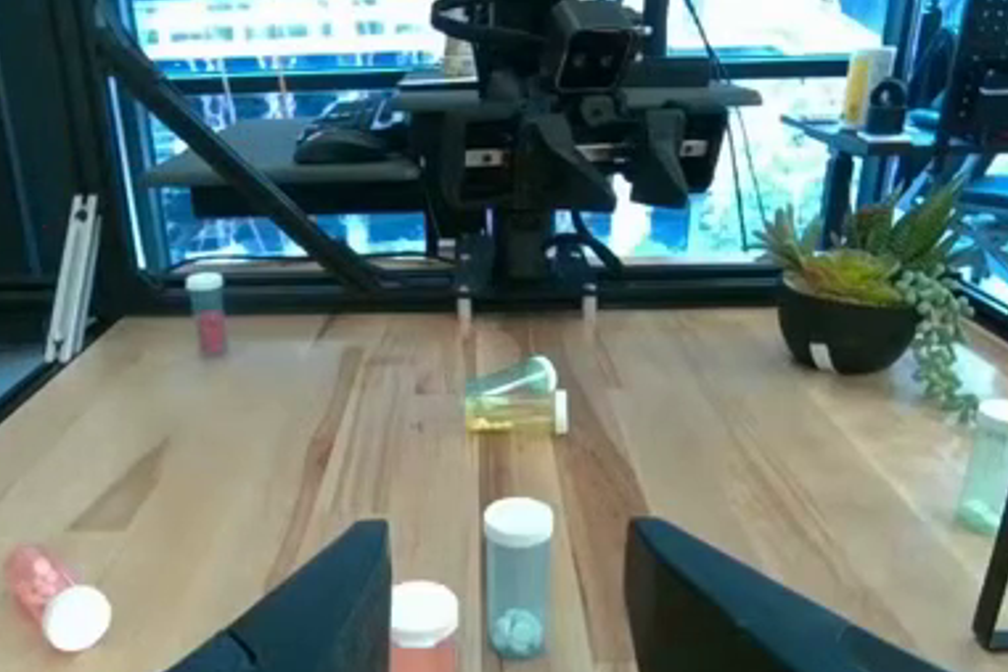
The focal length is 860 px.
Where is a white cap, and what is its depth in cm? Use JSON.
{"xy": [80, 607], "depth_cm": 35.6}
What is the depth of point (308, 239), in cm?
73.9
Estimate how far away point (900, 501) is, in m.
0.452
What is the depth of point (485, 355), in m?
0.662
